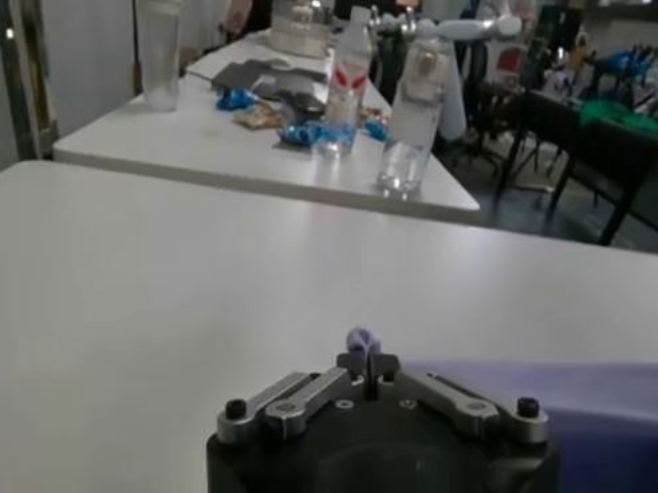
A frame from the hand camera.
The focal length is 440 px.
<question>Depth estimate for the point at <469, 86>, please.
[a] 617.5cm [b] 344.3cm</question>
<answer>[b] 344.3cm</answer>
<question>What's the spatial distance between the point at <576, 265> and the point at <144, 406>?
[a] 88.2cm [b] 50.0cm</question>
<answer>[b] 50.0cm</answer>
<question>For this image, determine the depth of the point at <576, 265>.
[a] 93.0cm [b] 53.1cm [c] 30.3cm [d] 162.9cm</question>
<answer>[b] 53.1cm</answer>
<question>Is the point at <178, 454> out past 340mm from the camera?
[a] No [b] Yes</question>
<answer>[a] No</answer>
